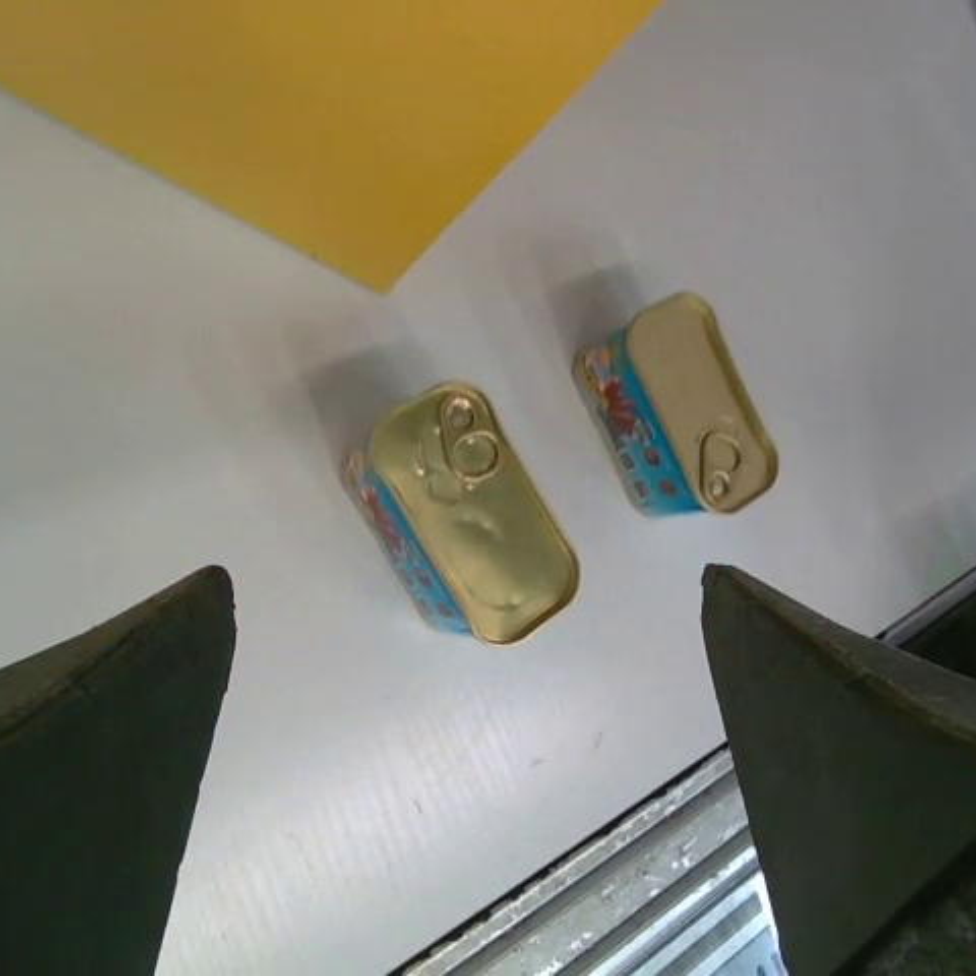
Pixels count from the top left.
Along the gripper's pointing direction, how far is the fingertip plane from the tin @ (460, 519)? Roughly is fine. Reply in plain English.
Estimated 4 inches.

